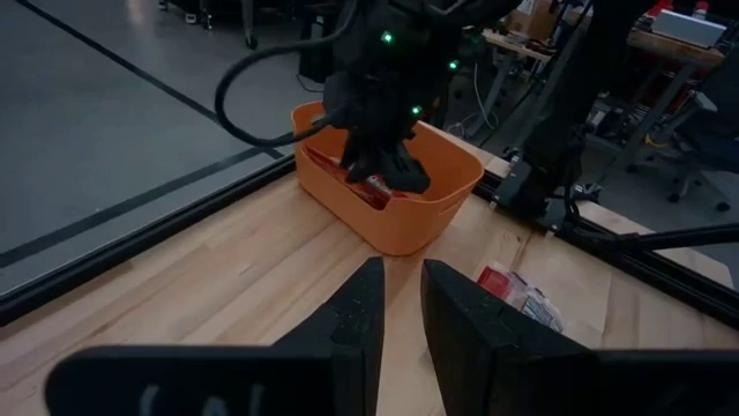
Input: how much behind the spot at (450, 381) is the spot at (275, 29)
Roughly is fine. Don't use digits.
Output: One hundred fifty-seven inches
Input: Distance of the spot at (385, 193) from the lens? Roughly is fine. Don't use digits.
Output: Twenty inches
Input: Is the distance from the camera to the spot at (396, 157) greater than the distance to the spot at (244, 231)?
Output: No
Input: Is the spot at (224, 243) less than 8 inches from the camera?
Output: No
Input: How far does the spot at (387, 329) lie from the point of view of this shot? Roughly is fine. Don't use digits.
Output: Seventeen inches
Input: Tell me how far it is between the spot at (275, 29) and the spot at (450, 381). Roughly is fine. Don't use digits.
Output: One hundred eighty-one inches
